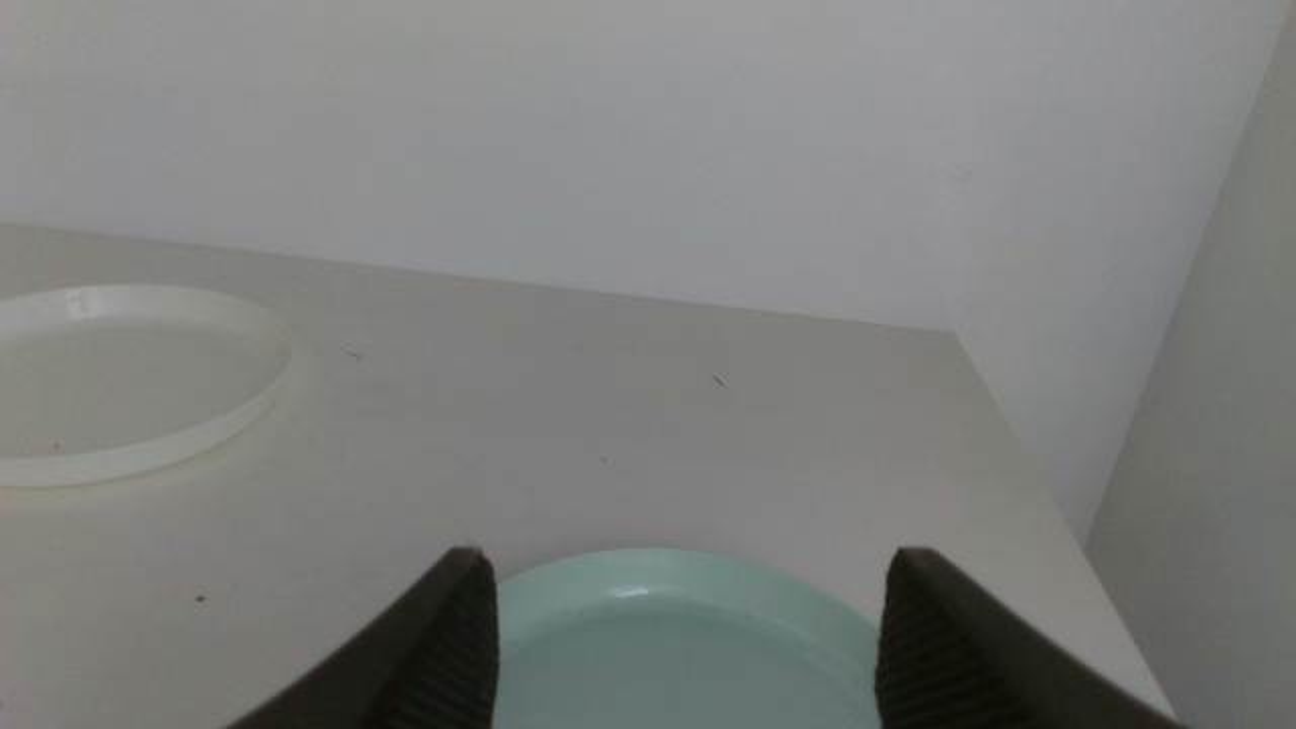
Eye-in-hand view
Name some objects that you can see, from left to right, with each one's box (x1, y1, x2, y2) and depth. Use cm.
white plate: [0, 286, 292, 486]; 47.1 cm
light green plate: [494, 549, 881, 729]; 34.1 cm

